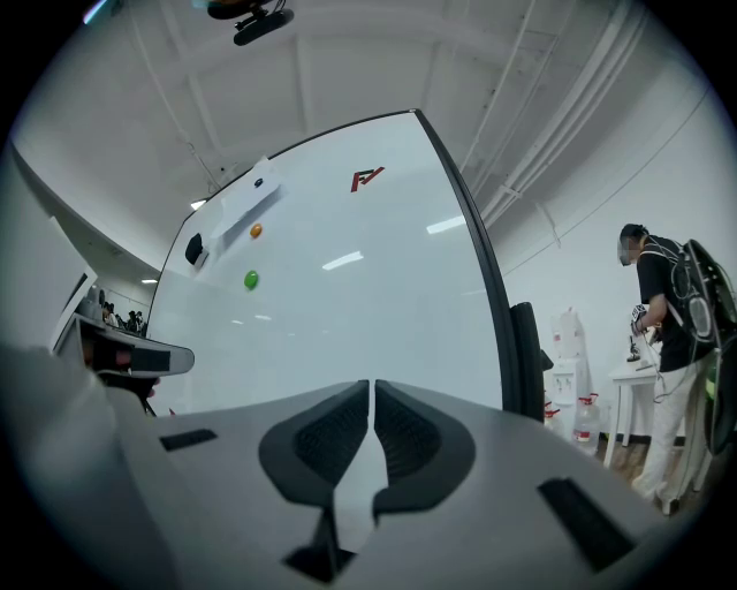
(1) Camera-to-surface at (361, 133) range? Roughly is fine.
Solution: around 14in
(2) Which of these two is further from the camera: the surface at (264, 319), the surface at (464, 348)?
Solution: the surface at (264, 319)
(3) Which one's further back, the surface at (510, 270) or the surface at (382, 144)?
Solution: the surface at (510, 270)
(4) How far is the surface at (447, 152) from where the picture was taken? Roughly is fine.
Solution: around 10in
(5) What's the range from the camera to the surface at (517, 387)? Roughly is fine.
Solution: around 5in
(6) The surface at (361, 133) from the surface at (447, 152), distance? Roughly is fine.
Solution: around 10in
